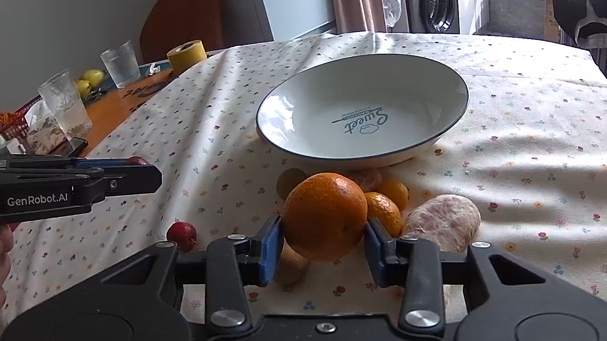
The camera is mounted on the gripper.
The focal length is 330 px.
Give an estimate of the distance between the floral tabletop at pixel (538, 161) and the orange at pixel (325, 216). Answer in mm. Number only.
216
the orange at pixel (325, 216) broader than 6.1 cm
No.
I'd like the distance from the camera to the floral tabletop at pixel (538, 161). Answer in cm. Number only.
24.1
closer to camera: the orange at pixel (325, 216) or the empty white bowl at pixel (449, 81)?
orange
